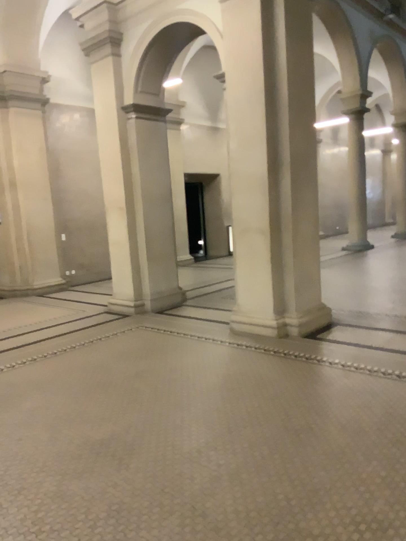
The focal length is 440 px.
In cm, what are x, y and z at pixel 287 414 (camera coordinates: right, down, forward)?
(63, 110, 325)

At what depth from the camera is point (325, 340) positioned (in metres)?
4.88

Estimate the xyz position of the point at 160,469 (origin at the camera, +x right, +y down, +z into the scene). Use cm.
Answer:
(-25, 124, 267)

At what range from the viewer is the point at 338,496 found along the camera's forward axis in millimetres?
2316

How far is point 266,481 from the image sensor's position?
8.13ft

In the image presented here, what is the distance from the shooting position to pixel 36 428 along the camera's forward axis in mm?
3293

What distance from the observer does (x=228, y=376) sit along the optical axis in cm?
408

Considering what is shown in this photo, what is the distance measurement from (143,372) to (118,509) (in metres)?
2.00

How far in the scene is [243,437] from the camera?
297 cm

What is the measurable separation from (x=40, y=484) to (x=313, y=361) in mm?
2717

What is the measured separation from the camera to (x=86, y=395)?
3.83 metres

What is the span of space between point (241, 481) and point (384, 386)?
68.0 inches

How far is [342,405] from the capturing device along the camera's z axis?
332 centimetres

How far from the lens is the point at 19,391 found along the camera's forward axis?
401 centimetres

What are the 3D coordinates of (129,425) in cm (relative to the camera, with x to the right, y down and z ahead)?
(-54, 118, 325)
